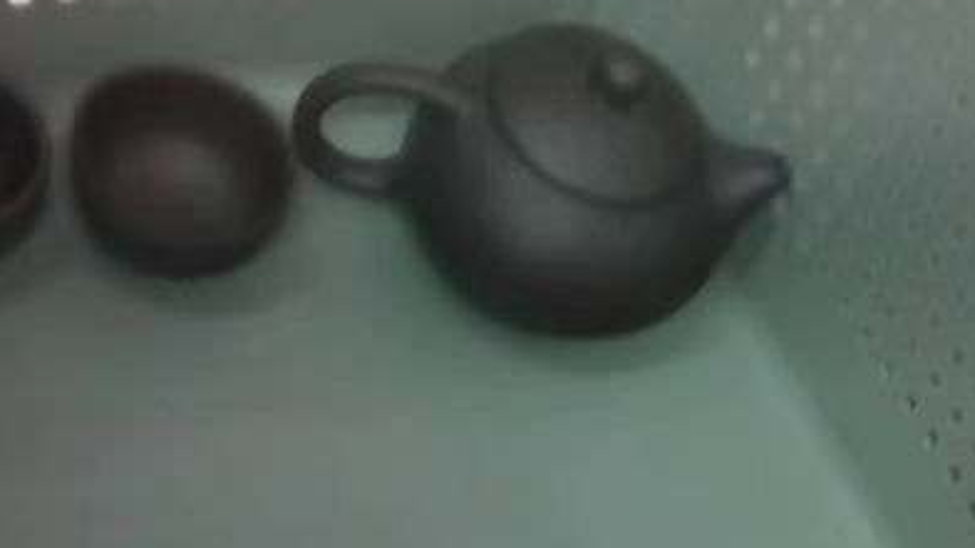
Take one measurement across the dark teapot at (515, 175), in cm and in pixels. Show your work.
Real size ≈ 6.9 cm
Edge pixels: (439, 269), (624, 42)
Size in the image = √((624 - 439)² + (269 - 42)²) = 293 px
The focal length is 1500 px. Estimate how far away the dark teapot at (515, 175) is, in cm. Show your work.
Depth = focal length × real size / size in the image = 1500 × 6.9 / 293 = 35.3 cm
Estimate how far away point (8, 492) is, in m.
0.299
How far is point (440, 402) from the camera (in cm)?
34.8
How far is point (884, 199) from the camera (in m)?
0.350
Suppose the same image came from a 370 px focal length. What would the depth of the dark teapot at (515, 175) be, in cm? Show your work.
Depth = focal length × real size / size in the image = 370 × 6.9 / 293 = 8.7 cm
